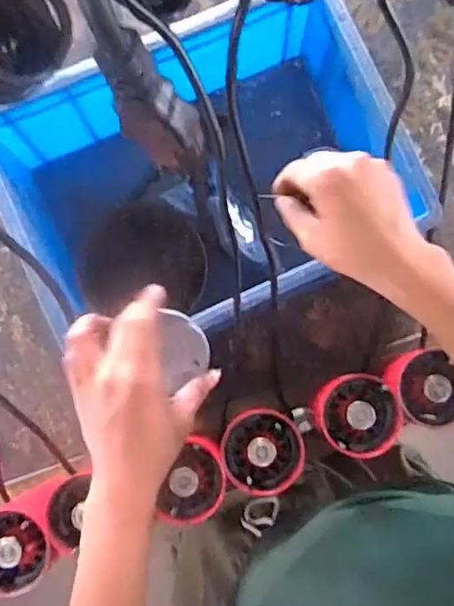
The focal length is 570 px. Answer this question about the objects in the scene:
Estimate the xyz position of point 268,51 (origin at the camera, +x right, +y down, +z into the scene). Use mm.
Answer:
(52, -307, 705)

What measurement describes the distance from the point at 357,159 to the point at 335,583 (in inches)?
11.99

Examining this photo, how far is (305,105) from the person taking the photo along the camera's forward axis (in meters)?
0.73

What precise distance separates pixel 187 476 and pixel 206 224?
0.925 feet

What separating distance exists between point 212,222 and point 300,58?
264 mm

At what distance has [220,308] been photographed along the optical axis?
0.55 m

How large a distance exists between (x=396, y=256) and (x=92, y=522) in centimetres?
30.3

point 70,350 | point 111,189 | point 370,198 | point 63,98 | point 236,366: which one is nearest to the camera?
point 370,198

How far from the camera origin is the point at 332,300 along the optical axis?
70.3cm

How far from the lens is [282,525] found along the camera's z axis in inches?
22.29

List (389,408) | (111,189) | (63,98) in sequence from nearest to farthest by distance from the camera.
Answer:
1. (389,408)
2. (63,98)
3. (111,189)

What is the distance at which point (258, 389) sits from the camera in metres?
0.67

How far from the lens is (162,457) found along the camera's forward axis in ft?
1.46

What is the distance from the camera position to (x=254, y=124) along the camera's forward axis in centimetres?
74.0

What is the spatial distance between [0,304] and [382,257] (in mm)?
492

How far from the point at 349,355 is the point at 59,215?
0.47m

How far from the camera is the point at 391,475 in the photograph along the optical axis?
589mm

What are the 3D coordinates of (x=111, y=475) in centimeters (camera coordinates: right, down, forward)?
(-8.7, 13.1, 43.1)

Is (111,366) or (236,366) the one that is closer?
(111,366)

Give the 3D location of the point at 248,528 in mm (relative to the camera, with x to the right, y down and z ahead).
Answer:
(24, 247, 608)

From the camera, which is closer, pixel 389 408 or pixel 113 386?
pixel 113 386

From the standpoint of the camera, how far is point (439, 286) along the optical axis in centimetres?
41.2

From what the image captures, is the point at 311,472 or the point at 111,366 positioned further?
the point at 311,472
